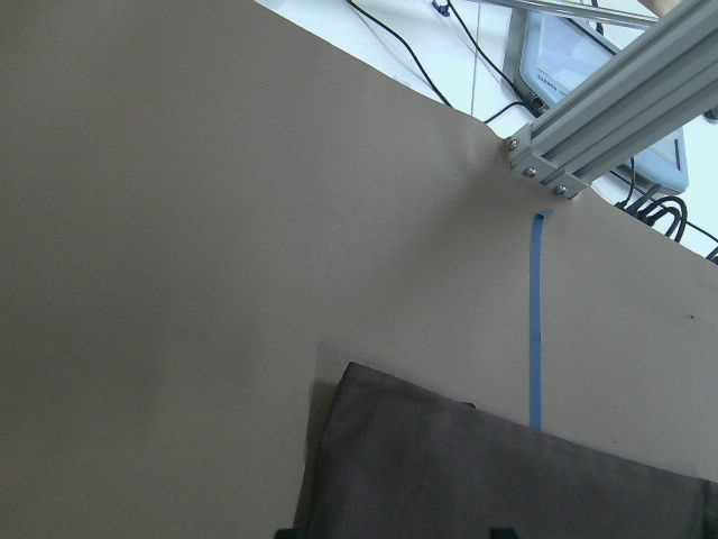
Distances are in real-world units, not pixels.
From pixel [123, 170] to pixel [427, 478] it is 8.9 inches.
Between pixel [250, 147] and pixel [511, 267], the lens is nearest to pixel [250, 147].
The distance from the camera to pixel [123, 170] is 10.4 inches.
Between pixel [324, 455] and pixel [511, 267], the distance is 7.7 inches.
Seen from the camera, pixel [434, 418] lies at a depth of 11.6 inches.
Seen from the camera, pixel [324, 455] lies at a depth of 10.1 inches.
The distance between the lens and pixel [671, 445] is 15.3 inches.
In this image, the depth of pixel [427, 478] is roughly 11.0 inches.
